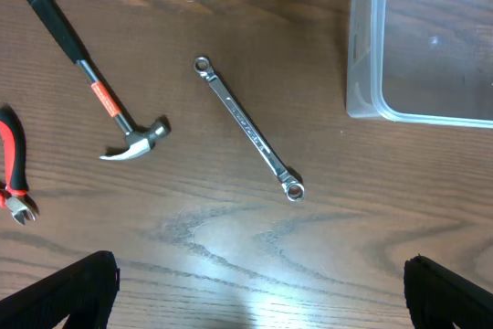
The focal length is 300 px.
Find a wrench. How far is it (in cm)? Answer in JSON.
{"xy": [293, 187], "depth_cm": 29.3}
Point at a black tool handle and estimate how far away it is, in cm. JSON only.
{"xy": [3, 115], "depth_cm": 27.6}
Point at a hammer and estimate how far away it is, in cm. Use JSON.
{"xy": [141, 141], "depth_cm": 27.6}
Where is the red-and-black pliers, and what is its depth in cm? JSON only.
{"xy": [9, 195], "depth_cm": 28.1}
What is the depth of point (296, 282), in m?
0.30
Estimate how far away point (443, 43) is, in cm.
29.5
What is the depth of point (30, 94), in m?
0.28
